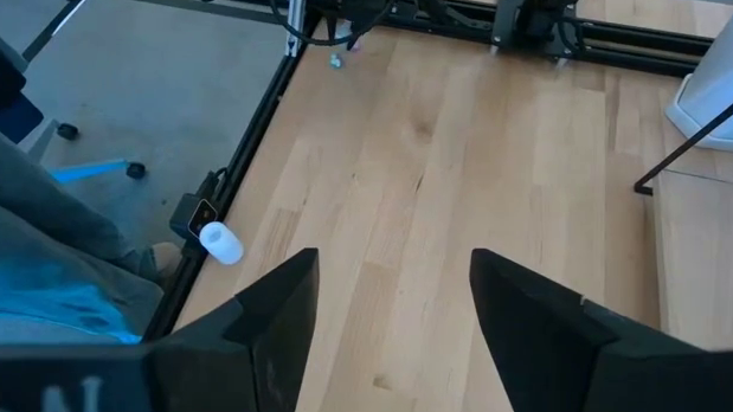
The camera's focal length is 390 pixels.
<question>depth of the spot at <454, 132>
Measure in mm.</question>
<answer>554 mm.</answer>
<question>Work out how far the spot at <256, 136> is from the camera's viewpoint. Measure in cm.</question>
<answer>55.7 cm.</answer>
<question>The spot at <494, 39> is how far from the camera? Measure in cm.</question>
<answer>60.5 cm.</answer>
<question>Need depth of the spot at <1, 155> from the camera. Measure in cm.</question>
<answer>71.0 cm.</answer>
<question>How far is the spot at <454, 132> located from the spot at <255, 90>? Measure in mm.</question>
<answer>1365 mm.</answer>
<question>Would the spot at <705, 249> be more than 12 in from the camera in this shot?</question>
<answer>Yes.</answer>
